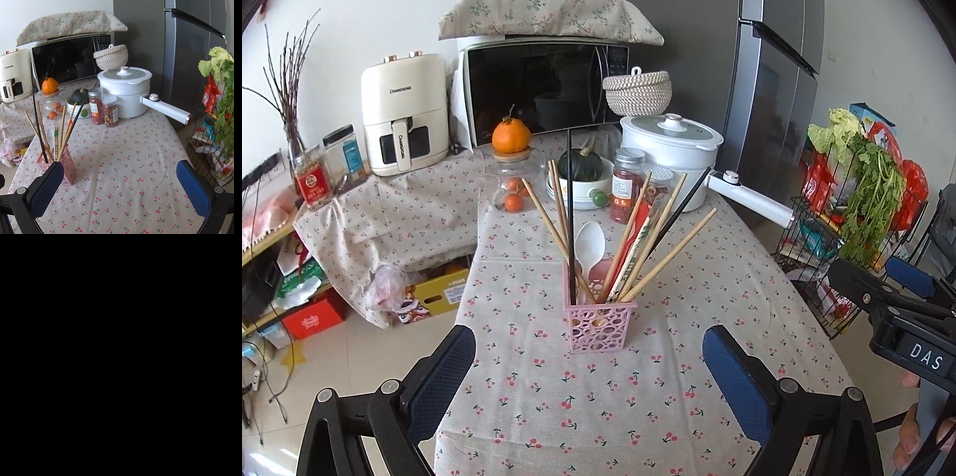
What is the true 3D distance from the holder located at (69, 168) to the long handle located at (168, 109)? Around 38.4 cm.
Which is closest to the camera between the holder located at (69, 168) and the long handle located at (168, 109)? The holder, I think.
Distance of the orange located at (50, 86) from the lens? The depth is 54.9 cm.
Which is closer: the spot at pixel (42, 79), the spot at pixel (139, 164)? I'd say the spot at pixel (139, 164).
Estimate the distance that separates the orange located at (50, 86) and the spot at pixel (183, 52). Looks like 70.5 cm.
